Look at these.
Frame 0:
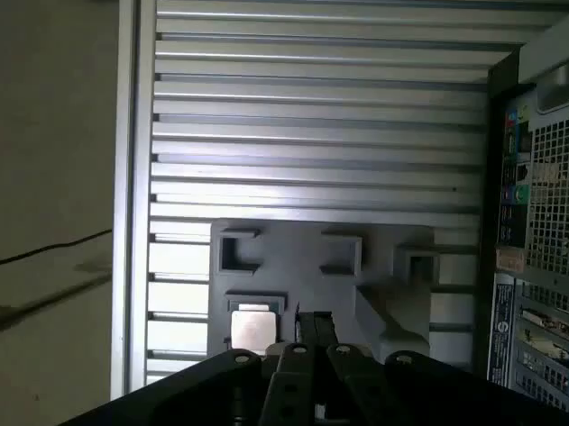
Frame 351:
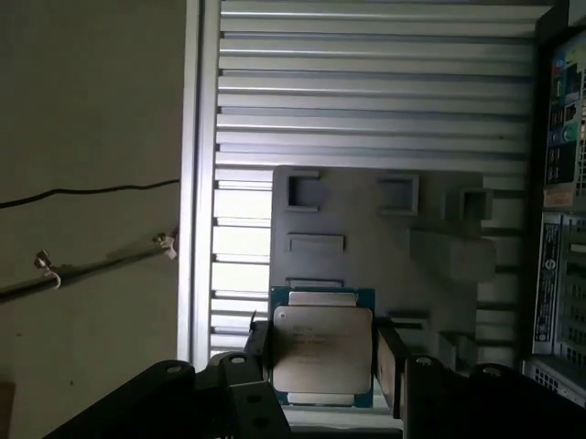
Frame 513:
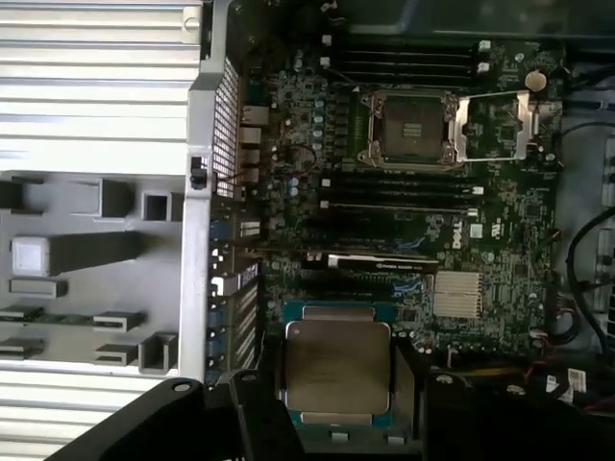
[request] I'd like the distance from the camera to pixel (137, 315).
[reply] roughly 15.9 inches
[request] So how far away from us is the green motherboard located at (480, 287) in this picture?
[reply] roughly 14.6 inches
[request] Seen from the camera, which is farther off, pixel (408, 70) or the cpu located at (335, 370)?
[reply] pixel (408, 70)
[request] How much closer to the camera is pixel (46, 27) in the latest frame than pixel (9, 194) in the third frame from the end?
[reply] 30.1 inches
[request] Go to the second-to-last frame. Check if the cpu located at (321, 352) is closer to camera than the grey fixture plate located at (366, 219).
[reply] yes
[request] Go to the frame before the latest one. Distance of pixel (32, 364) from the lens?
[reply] roughly 49.8 inches
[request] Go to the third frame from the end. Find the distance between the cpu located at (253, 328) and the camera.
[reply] roughly 13.1 inches
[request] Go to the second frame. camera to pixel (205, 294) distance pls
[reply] roughly 15.4 inches
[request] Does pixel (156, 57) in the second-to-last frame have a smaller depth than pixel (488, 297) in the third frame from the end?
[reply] no
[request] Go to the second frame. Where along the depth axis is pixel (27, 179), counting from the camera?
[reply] roughly 48.1 inches
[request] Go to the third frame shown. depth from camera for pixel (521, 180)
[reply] roughly 14.6 inches
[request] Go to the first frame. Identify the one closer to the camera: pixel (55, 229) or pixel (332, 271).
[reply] pixel (332, 271)
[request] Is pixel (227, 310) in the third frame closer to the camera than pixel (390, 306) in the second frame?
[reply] yes
